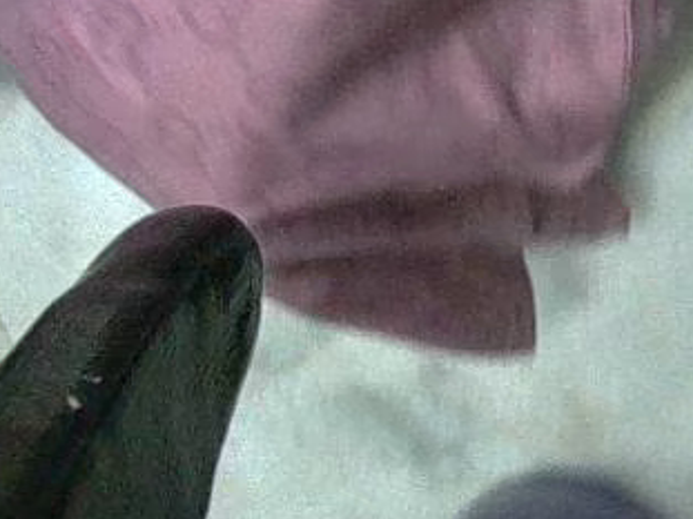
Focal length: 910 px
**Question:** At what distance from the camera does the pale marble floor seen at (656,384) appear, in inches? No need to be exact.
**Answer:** 24 in

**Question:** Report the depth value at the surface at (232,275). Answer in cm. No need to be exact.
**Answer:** 10 cm

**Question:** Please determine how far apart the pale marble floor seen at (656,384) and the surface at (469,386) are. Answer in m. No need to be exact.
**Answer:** 0.13 m

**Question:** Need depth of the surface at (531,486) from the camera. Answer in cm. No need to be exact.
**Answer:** 66 cm

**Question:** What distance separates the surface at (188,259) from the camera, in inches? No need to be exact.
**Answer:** 3 in

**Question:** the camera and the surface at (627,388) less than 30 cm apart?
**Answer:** no

